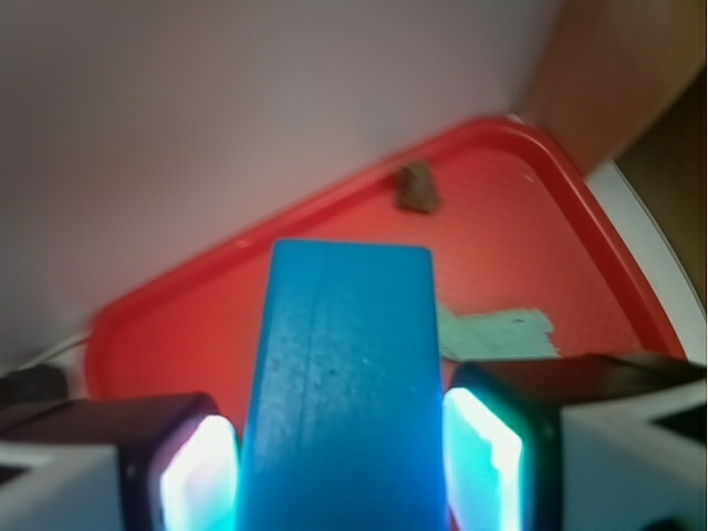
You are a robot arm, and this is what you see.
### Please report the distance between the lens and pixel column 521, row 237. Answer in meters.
About 0.257 meters.

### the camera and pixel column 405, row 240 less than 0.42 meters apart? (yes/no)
Yes.

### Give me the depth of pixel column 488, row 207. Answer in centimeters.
About 26.5 centimeters.

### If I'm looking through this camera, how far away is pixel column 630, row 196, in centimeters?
About 25.2 centimeters.

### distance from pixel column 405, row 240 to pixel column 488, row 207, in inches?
About 2.6 inches.

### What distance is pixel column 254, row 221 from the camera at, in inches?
About 11.1 inches.

